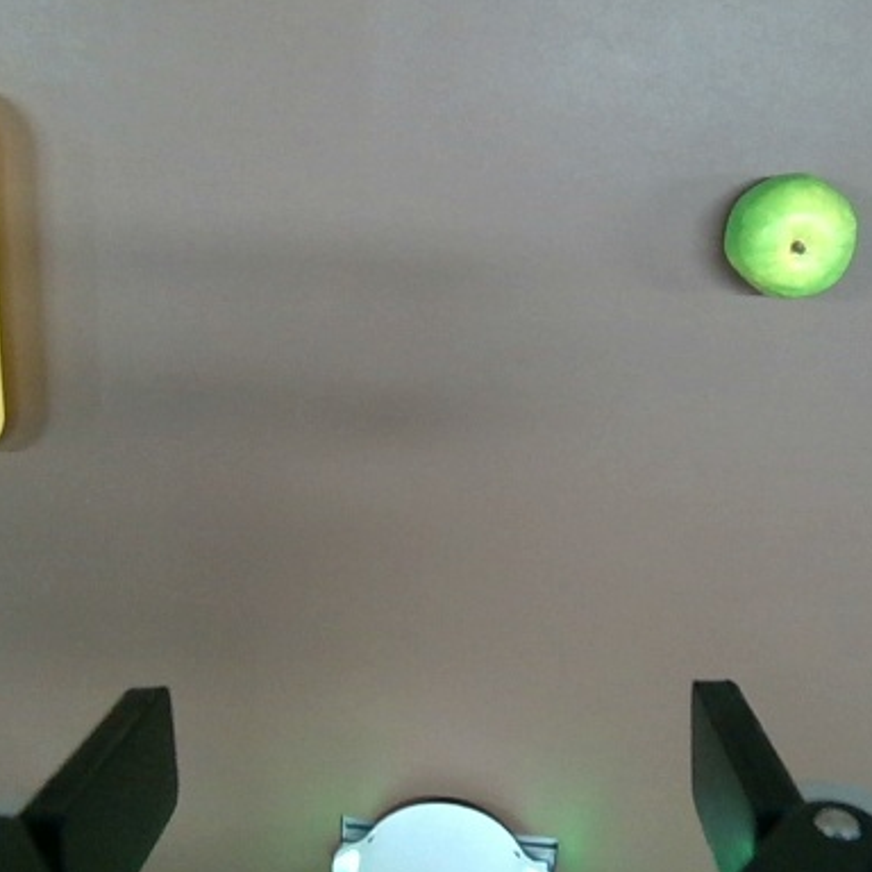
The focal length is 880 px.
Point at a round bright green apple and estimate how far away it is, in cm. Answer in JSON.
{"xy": [791, 230], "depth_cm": 54.0}
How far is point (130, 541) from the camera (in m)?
0.69
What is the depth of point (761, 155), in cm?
59.0
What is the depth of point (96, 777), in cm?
11.9
